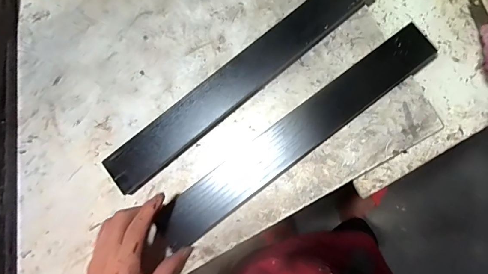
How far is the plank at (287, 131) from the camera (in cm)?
41.5
